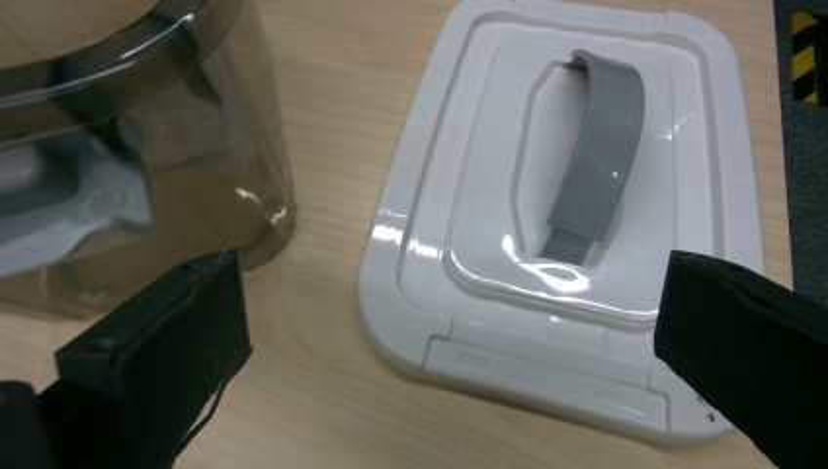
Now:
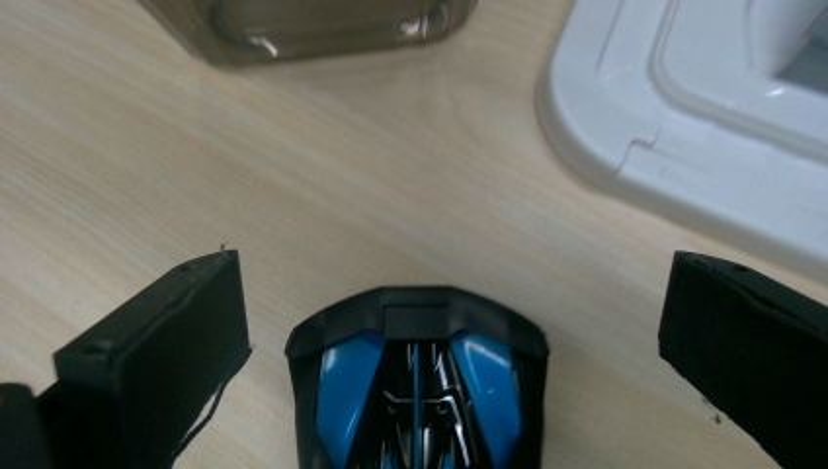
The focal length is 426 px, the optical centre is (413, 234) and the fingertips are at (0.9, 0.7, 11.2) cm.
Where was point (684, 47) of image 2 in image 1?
[467, 239]
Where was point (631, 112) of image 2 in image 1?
[427, 312]
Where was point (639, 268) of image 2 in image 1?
[456, 450]
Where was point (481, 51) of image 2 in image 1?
[307, 262]
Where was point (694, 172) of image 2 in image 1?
[488, 355]
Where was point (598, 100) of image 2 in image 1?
[400, 303]
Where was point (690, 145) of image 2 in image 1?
[482, 330]
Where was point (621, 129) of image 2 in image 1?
[420, 329]
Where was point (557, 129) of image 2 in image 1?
[370, 335]
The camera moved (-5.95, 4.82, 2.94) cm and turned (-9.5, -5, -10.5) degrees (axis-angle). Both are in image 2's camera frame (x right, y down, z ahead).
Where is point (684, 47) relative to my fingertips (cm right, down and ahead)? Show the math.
In image 1: (467, 239)
Lens distortion: small
Corrected for the turn = (467, 239) rotated by (9.5, 5, 10.5) degrees = (511, 181)
Shift in x = 511 - 684 = -173 px
Pixels from centre = 511 - 413 = 98 px
Depth = (focal length * move right - pixels from centre * move ahead) / shift = (426 * (-5.95) - 98 * 2.94) / (-173) = (-2534.7 - 288.12) / (-173) = -2822.82 / (-173) = 16.3 cm
Right of the camera = (x - centre x) * depth / focal length = (684 - 413) * 16.3 / 426 = 10.4 cm
Down from the camera = (y - centre y) * depth / focal length = (47 - 234) * 16.3 / 426 = -7.2 cm
From the fingertips = (right, down, depth) - fingertips = (10.4, -7.2, 16.3) - (0.9, 0.7, 11.2) = (9.5, -7.9, 5.1) cm
If I closed now, would that point be between the fingertips? no
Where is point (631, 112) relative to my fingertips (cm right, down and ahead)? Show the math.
In image 1: (427, 312)
Lens distortion: small
Corrected for the turn = (427, 312) rotated by (9.5, 5, 10.5) degrees = (456, 246)
Shift in x = 456 - 631 = -175 px
Pixels from centre = 456 - 413 = 43 px
Depth = (focal length * move right - pixels from centre * move ahead) / shift = (426 * (-5.95) - 43 * 2.94) / (-175) = (-2534.7 - 126.42) / (-175) = -2661.12 / (-175) = 15.2 cm
Right of the camera = (x - centre x) * depth / focal length = (631 - 413) * 15.2 / 426 = 7.8 cm
Down from the camera = (y - centre y) * depth / focal length = (112 - 234) * 15.2 / 426 = -4.4 cm
From the fingertips = (right, down, depth) - fingertips = (7.8, -4.4, 15.2) - (0.9, 0.7, 11.2) = (6.9, -5.1, 4.0) cm
If I closed now, would that point be between the fingertips? no
